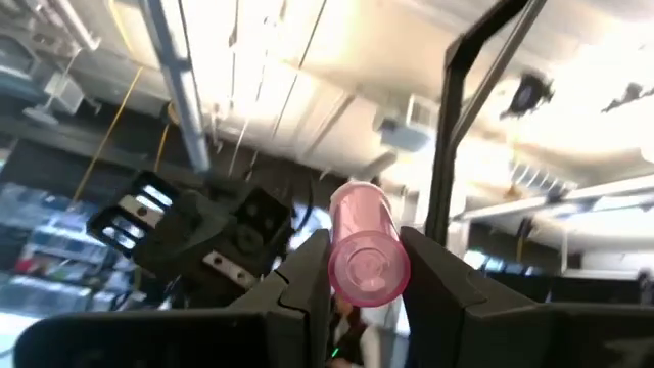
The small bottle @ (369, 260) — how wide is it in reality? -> 1.9 cm
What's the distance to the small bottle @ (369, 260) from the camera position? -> 8.8 cm
